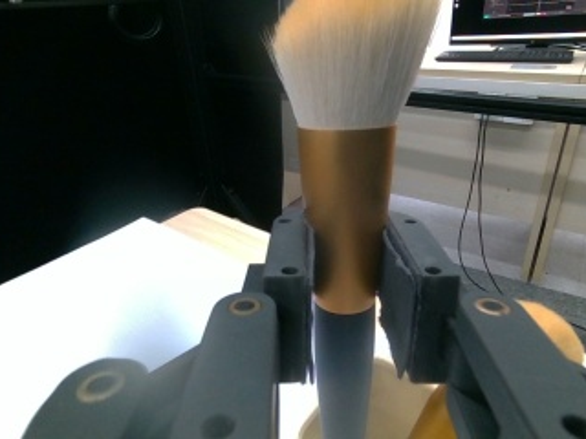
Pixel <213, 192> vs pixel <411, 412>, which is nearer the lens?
pixel <411, 412>
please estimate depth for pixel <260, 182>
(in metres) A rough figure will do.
1.5 metres
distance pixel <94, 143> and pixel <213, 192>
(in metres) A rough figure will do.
0.5 metres
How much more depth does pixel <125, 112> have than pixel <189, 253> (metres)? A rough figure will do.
0.9 metres
